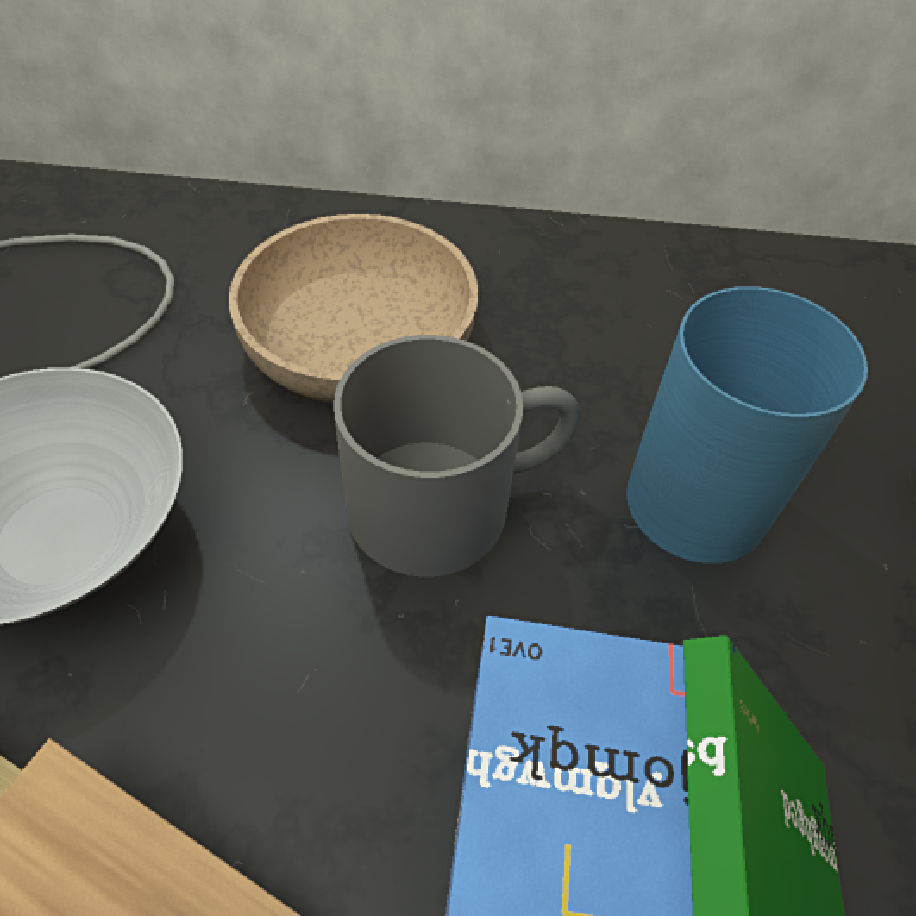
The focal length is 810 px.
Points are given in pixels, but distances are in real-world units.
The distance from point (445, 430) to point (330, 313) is 0.13 m.
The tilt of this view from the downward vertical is 37°.
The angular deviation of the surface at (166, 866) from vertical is 77°.
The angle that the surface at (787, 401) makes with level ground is 90°.
